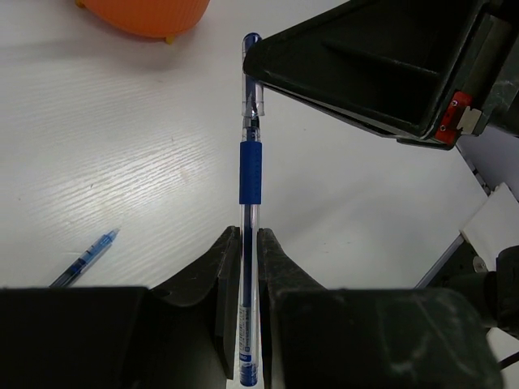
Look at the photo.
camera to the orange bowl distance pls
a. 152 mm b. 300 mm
b. 300 mm
